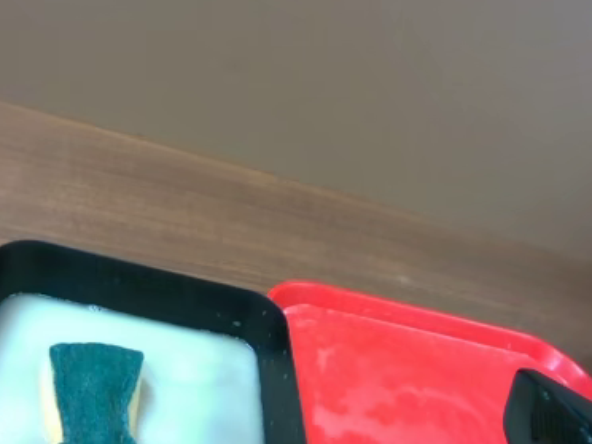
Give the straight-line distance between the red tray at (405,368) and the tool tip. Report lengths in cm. 33.6
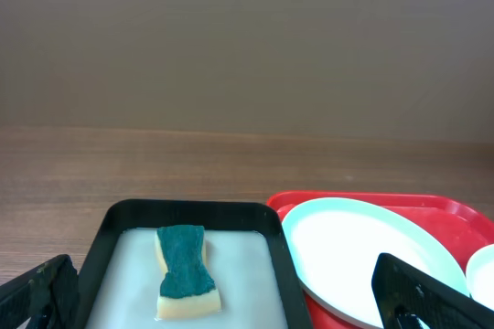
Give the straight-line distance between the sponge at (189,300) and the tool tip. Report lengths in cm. 17.6
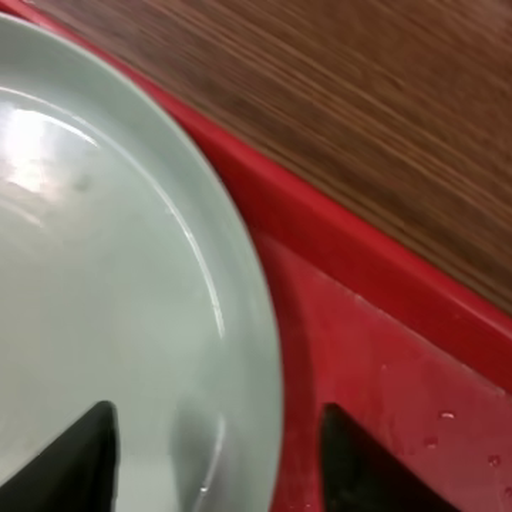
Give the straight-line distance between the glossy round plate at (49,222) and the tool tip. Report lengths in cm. 7.0
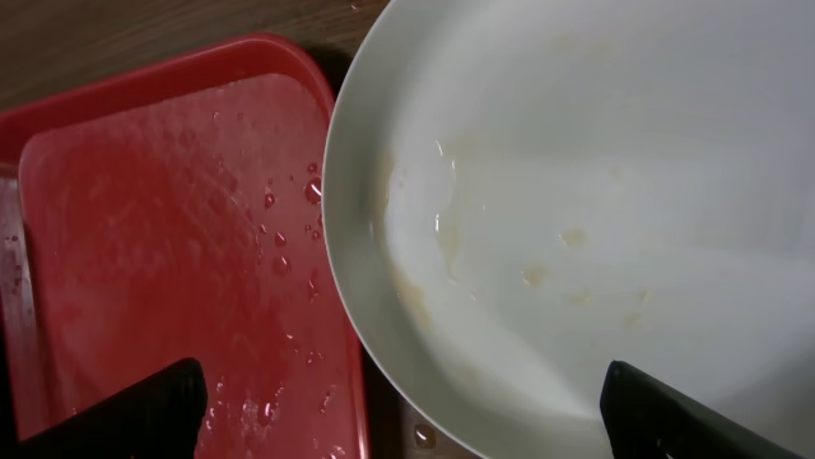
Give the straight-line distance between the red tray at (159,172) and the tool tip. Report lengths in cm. 21.0
